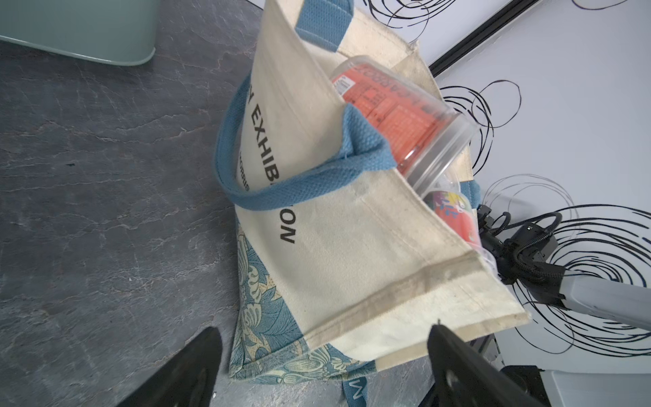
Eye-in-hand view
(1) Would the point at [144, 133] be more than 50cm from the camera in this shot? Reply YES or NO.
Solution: NO.
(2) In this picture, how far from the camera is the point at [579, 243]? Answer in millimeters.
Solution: Roughly 537mm.
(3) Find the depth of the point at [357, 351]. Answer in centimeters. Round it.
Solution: Roughly 21cm.
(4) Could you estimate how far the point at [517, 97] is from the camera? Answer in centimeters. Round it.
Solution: Roughly 61cm.
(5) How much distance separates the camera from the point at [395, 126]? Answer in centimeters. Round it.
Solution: Roughly 13cm.
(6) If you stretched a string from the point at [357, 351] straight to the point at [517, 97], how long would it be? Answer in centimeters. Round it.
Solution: Roughly 75cm.
